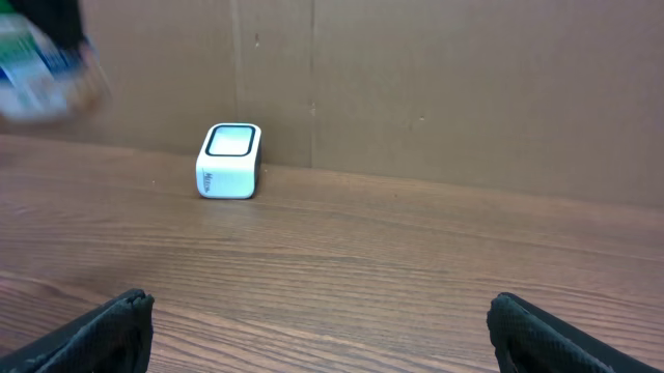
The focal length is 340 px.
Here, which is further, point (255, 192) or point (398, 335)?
point (255, 192)

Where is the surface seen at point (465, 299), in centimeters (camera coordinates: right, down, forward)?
(14.3, 12.1, 35.3)

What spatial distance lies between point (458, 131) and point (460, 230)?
0.189 meters

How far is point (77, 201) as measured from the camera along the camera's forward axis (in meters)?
0.510

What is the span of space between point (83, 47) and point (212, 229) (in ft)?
0.919

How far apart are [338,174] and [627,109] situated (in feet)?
1.522

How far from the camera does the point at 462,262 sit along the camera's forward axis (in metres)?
0.408

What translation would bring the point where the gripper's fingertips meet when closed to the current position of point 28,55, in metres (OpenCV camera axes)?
(-0.181, -0.113, 0.106)

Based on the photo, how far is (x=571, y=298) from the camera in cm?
35.8

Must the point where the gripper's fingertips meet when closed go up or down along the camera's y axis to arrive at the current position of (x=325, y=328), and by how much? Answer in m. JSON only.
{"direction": "down", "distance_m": 0.100}

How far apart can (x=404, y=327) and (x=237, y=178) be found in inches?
12.76

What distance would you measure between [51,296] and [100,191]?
0.806ft

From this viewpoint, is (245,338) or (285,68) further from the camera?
(285,68)

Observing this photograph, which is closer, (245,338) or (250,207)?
(245,338)

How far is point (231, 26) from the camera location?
0.580m

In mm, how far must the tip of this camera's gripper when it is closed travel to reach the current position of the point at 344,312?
254

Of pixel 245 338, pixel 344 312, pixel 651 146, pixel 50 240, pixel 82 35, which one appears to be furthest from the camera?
pixel 651 146

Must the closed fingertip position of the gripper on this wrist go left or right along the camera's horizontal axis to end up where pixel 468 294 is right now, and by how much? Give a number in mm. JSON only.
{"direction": "right", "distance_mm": 150}

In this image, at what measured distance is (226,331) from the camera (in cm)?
30.7

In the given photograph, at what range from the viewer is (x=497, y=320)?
91mm

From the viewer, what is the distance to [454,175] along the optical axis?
60.8 centimetres

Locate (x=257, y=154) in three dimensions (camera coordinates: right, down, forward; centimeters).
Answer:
(-11.5, -4.9, 54.3)

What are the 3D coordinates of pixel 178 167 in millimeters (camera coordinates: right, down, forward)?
(-285, -34, 638)

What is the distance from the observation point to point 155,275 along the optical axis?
0.369 meters

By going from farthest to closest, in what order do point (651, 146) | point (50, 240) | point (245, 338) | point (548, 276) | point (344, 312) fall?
point (651, 146)
point (50, 240)
point (548, 276)
point (344, 312)
point (245, 338)

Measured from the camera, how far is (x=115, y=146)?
2.429ft

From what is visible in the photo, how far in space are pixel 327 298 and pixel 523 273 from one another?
236 millimetres
